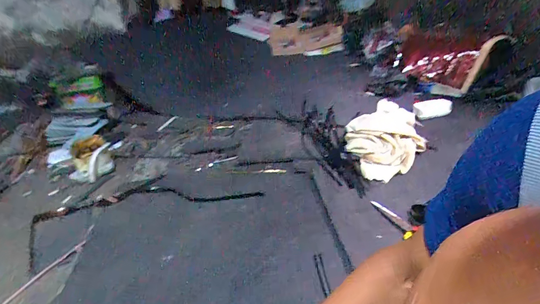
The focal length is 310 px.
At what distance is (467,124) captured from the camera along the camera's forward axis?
116.7 cm

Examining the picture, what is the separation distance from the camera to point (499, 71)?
110.4 cm

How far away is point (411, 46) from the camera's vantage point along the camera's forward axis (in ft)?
4.458

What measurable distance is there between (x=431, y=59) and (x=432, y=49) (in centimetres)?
4.1

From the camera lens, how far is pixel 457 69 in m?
1.219

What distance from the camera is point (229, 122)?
1.025m

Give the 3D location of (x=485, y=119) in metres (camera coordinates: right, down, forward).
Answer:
(0.780, -0.119, 1.122)

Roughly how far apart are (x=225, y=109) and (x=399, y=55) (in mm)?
870

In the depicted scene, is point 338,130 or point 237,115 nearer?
point 237,115

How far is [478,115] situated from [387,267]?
981mm

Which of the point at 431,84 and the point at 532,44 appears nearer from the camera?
the point at 532,44

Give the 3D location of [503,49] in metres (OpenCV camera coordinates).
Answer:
(0.835, -0.368, 1.110)

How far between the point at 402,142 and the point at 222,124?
1.930 feet

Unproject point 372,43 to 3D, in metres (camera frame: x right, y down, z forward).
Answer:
(0.513, -0.543, 1.546)

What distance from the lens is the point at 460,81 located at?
3.989 ft

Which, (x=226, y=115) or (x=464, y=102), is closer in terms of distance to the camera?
(x=226, y=115)

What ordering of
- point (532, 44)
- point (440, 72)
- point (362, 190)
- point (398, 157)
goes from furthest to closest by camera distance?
point (440, 72), point (532, 44), point (398, 157), point (362, 190)

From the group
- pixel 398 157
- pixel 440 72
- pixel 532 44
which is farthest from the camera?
pixel 440 72

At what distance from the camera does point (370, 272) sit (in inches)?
16.41

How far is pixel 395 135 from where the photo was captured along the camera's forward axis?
3.335 ft

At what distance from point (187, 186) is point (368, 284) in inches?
31.86

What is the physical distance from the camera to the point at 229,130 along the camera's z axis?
1.073 metres

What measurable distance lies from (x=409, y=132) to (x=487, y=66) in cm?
41.8
